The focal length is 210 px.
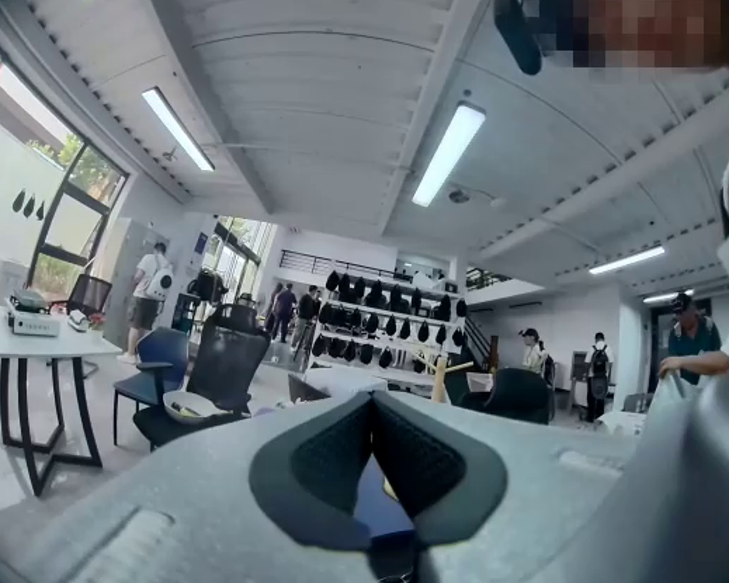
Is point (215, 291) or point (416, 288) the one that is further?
point (215, 291)

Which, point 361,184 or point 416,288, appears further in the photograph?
point 416,288

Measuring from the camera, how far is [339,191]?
8.991 feet

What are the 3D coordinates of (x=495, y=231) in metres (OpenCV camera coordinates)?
(1.991, -0.924, 2.849)

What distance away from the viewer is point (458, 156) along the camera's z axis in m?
1.371

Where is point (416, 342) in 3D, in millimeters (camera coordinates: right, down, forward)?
(734, 723, 2917)

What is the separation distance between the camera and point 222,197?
3.283 m

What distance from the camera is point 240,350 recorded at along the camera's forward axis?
1241mm

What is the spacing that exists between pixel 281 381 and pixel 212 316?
2016mm

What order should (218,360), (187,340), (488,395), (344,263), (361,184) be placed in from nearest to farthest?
(488,395), (218,360), (187,340), (361,184), (344,263)

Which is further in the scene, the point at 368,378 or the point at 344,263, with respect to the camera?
the point at 344,263

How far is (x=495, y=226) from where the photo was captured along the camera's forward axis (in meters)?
2.751

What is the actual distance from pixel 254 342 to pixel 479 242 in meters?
3.568

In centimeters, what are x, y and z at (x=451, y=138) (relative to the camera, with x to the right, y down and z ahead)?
(60.9, -108.9, 123.7)

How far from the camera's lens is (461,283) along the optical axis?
3531mm

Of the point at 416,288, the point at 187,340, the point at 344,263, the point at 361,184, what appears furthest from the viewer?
the point at 344,263

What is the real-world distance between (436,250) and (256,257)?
512.9 cm

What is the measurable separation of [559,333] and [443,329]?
4085 millimetres

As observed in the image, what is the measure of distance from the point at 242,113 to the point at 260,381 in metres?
3.277

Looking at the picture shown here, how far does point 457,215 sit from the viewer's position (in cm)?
273.0

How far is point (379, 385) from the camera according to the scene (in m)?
2.046

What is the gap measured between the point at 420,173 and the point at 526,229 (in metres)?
1.756

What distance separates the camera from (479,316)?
6931mm
